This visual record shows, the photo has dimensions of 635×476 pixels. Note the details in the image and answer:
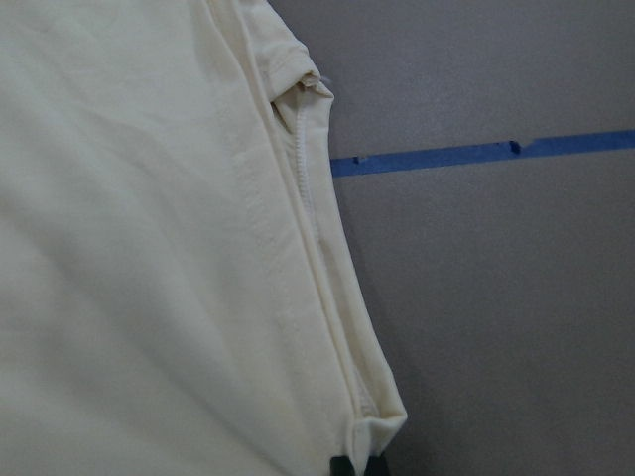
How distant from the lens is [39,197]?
21.5 centimetres

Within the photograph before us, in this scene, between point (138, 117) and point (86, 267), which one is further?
point (138, 117)

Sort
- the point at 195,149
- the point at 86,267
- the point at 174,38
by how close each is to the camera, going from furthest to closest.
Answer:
the point at 174,38
the point at 195,149
the point at 86,267

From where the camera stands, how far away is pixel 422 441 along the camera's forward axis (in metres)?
0.179

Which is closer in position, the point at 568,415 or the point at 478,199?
the point at 568,415

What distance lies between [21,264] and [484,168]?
22.0 centimetres

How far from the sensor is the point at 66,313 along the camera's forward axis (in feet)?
0.659

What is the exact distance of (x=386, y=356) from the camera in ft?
0.629

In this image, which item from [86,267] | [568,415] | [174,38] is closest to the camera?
[568,415]

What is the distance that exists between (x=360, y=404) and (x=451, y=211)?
0.096 meters

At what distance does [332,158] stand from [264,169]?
36mm

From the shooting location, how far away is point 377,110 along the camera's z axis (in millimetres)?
238

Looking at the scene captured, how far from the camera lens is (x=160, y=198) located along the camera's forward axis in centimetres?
21.6

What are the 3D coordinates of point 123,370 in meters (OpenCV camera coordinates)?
(-0.082, 0.056, 0.192)

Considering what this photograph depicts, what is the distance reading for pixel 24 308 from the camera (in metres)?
0.202

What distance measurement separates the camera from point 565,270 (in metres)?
0.201

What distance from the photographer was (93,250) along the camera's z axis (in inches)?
7.99

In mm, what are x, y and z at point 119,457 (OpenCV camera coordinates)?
(-79, 88, 181)

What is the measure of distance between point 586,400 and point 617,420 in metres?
0.013

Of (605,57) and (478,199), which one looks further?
(605,57)

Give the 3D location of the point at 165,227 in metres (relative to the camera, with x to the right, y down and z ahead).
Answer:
(-0.070, -0.004, 0.209)

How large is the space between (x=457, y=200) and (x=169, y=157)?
0.462 ft

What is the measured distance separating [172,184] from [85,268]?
53 mm
